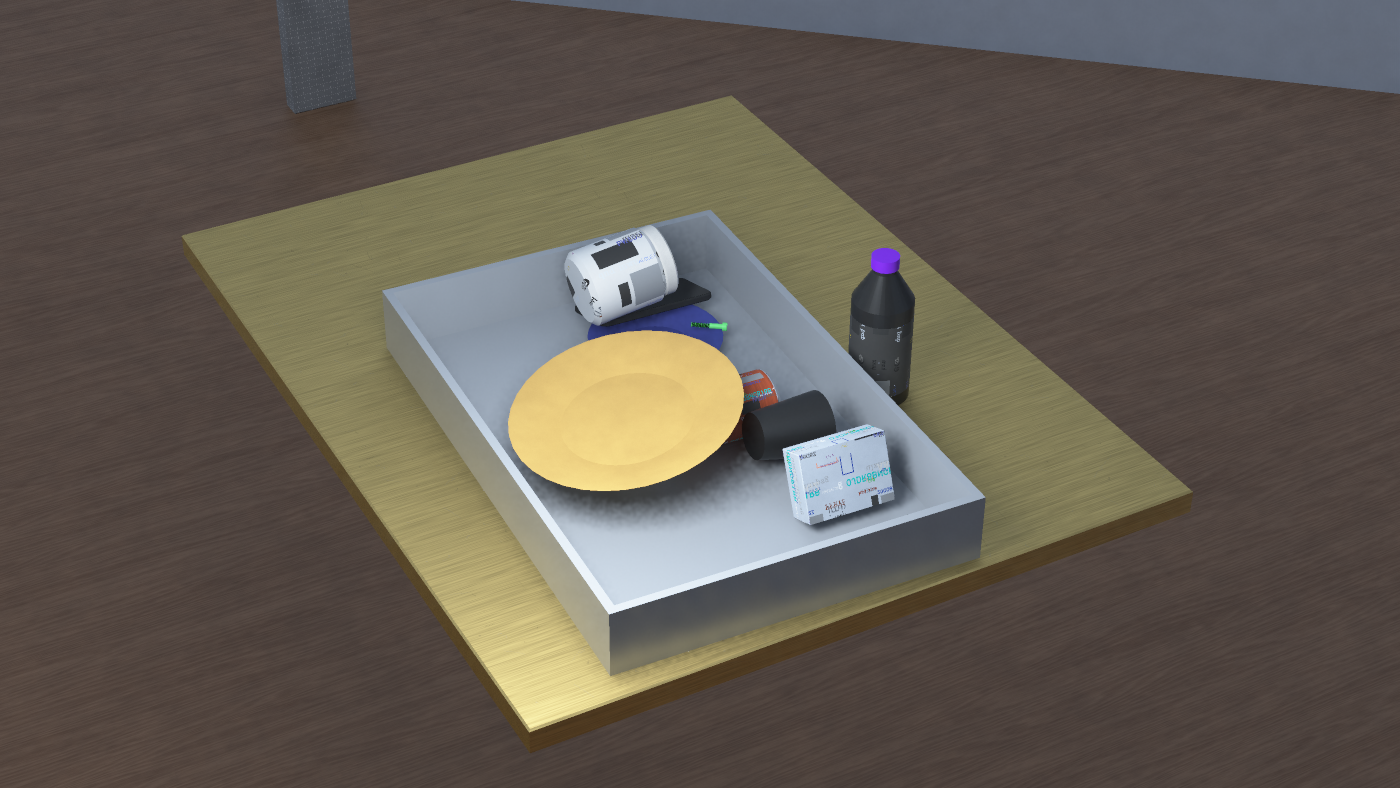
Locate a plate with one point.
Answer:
(626, 410)

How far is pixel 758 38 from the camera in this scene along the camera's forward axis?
509.2cm

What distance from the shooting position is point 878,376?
2.525 m

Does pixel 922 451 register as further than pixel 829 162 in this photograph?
No

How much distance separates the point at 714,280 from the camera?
9.024ft

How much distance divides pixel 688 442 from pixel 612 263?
26.9 cm

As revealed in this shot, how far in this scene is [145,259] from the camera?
171.27 inches

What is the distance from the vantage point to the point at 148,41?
506.1cm

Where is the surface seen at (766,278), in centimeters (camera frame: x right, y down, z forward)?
(7.3, -12.7, 262.2)

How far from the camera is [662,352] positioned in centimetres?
248.0

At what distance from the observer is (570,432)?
7.936ft

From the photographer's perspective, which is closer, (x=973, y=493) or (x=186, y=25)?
(x=973, y=493)

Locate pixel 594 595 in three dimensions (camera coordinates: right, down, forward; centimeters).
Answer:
(-9.7, 18.5, 218.1)

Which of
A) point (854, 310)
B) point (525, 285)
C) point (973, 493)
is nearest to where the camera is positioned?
point (973, 493)

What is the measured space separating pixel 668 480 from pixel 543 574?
19.5 cm

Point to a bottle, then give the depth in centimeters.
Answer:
[883, 325], 248.7 centimeters

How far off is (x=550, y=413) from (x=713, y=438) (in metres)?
0.185

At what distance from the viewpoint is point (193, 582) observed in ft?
11.818

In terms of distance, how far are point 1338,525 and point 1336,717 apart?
45.0 centimetres
